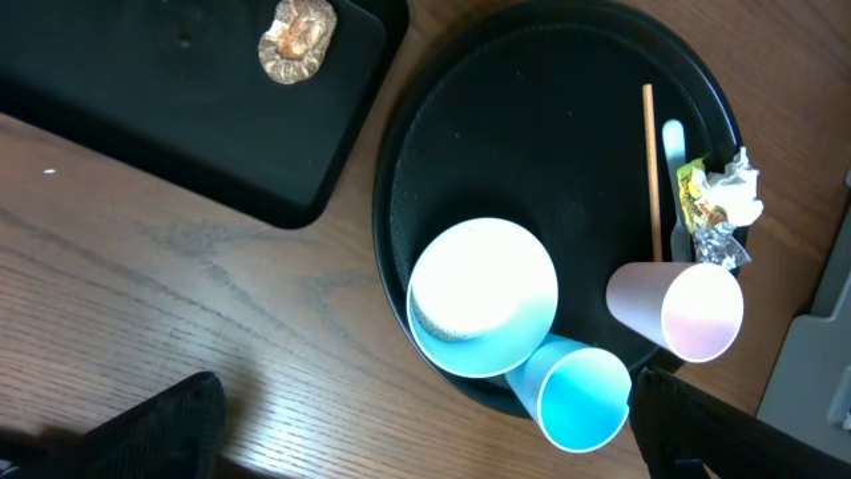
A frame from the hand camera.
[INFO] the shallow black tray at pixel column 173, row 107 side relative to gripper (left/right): Left.
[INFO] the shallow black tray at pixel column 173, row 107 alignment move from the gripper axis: Left: 179 millimeters, then up: 24 millimeters.
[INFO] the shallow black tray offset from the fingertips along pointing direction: 240 millimeters.
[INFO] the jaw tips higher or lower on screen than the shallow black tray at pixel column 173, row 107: Lower.
